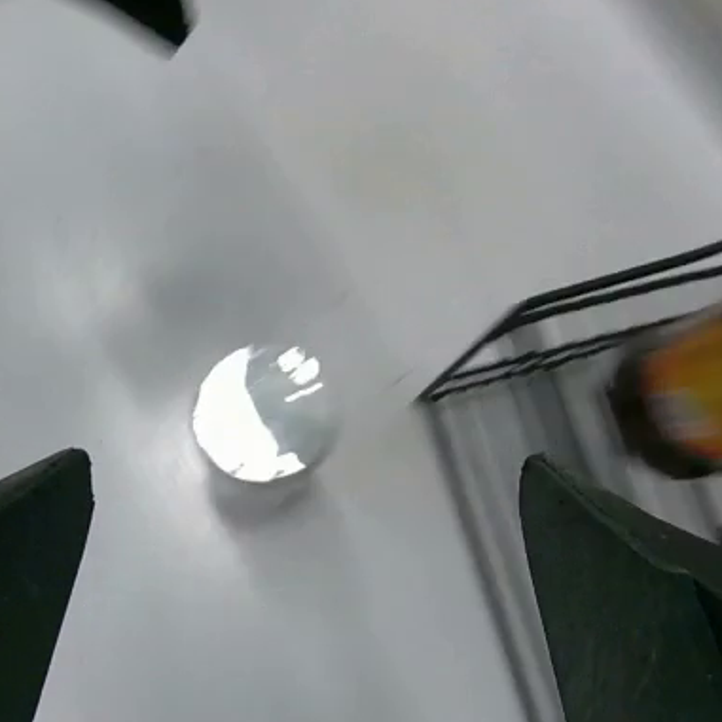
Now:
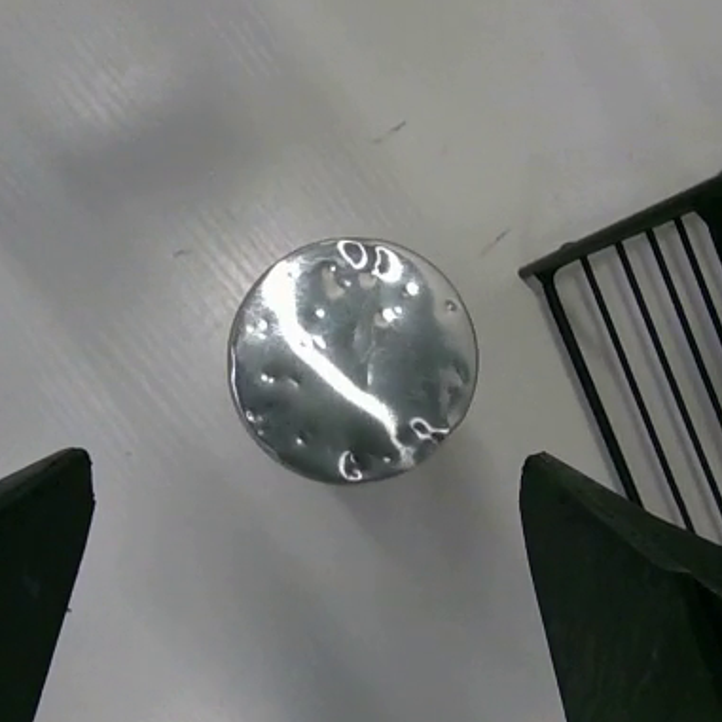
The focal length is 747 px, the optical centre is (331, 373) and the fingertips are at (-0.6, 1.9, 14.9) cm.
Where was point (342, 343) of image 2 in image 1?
[261, 403]
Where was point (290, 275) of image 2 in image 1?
[242, 357]
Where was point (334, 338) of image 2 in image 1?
[258, 398]
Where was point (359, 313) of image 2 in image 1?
[277, 390]
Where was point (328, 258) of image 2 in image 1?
[270, 358]
